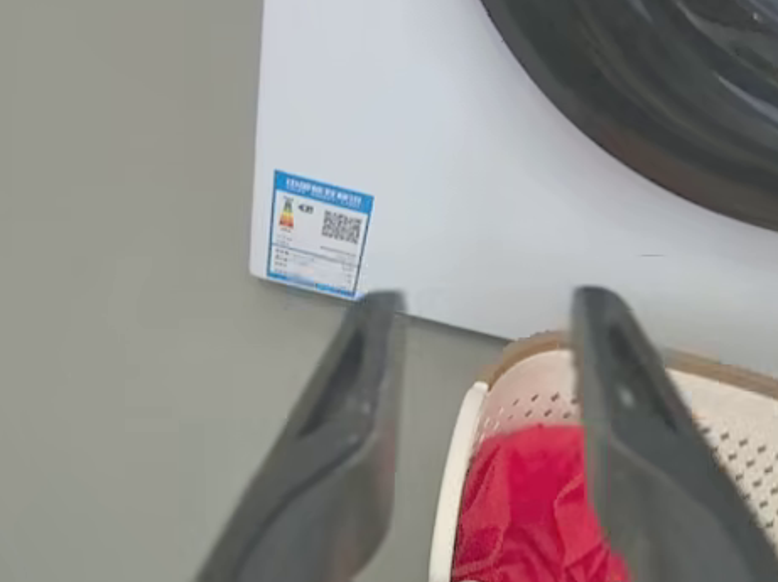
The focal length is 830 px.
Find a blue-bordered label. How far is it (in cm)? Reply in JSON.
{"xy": [319, 213], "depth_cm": 60.1}
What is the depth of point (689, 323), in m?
0.599
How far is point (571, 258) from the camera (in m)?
0.580
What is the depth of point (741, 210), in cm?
48.6
